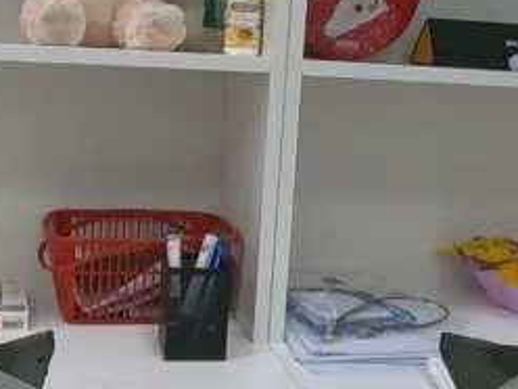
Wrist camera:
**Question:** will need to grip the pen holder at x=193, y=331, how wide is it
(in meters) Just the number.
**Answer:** 0.073

